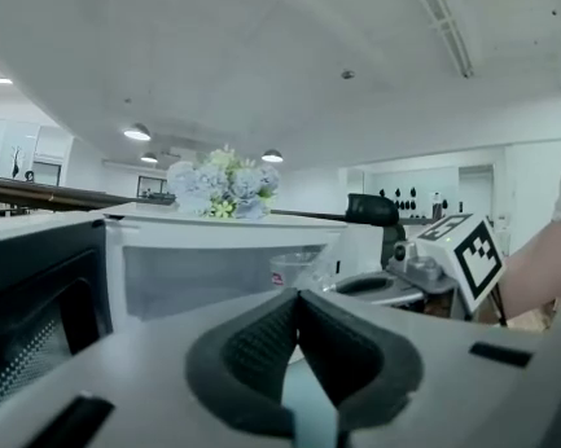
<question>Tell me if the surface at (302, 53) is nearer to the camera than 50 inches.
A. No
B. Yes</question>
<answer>A</answer>
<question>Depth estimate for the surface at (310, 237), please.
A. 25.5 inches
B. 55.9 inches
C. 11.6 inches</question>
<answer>C</answer>
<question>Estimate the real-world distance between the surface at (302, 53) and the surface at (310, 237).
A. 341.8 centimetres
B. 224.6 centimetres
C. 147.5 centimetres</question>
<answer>A</answer>
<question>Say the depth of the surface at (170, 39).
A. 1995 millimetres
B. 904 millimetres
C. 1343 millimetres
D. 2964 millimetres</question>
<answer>A</answer>
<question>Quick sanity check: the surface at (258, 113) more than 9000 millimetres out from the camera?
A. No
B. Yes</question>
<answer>A</answer>
